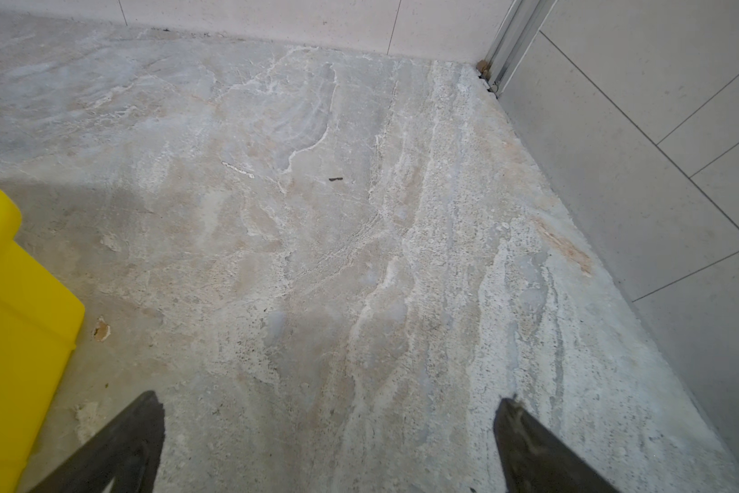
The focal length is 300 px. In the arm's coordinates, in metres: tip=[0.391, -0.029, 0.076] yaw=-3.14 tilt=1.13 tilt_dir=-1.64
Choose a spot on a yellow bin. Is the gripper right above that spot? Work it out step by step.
Yellow bin: at (1, 315)
Going straight down, the gripper lands at: (318, 437)
Offset right in the image ≈ -0.115 m
Offset up in the image ≈ 0.026 m
Image right, in the arm's axes = (cos(yaw), sin(yaw)) = (cos(-3.14), sin(-3.14)) = (-1.000, -0.002)
Image up, in the arm's axes = (-sin(yaw), cos(yaw)) = (0.002, -1.000)
Move = offset right · image right + offset up · image up = -0.115 · (-1.000, -0.002) + 0.026 · (0.002, -1.000) = (0.115, -0.026) m
Goal = tip + move = (0.391, -0.029) + (0.115, -0.026) = (0.506, -0.055) m
Distance to move = √(0.115² + (-0.026)²) = 0.118 m
Lined up (within 0.02 m)? 0.118 ≥ 0.02, so no
